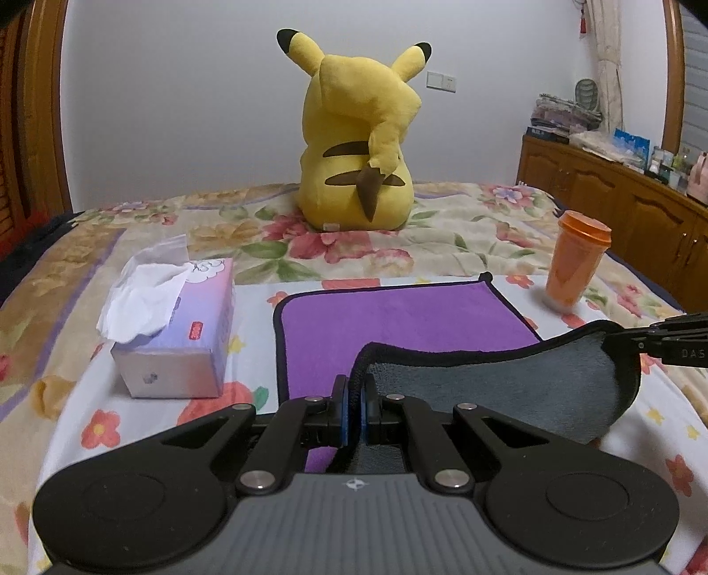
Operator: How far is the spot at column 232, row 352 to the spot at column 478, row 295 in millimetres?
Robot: 308
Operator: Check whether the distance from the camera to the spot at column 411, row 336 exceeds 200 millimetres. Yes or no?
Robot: Yes.
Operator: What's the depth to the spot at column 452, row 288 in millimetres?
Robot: 424
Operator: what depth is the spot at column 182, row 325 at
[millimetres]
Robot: 234
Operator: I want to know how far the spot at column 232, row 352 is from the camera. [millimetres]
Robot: 299
